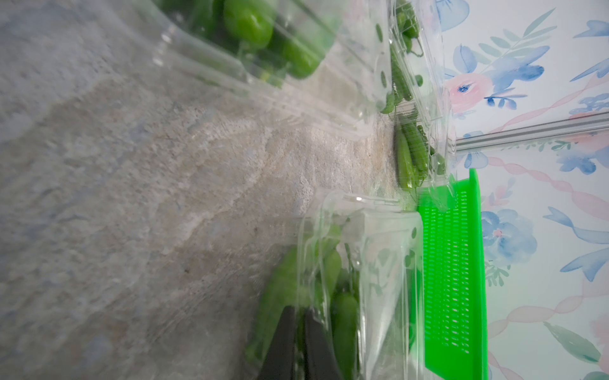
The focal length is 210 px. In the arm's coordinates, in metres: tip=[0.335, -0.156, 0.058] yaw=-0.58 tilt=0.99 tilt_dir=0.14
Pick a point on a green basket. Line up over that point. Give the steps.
Green basket: at (453, 251)
Spot straight below the gripper: (242, 292)
Offset right in the picture ≈ 0.370 m
Offset up in the picture ≈ -0.012 m (measured parallel to the ground, though from here the point appears above the landing spot)
Picture right, in the arm's axes = (cos(yaw), sin(yaw)) = (cos(-0.58), sin(-0.58)) = (0.836, -0.548)
Picture up, in the arm's axes = (-sin(yaw), cos(yaw)) = (0.548, 0.836)
Move = offset right · picture right + offset up · picture up = 0.370 · (0.836, -0.548) + (-0.012) · (0.548, 0.836) = (0.303, -0.213) m
Goal = tip + move = (0.335, -0.156) + (0.303, -0.213) = (0.638, -0.369) m
Distance to move = √(0.303² + (-0.213)²) = 0.370 m
Lined up before moving (within 0.02 m)? 0.370 ≥ 0.02, so no
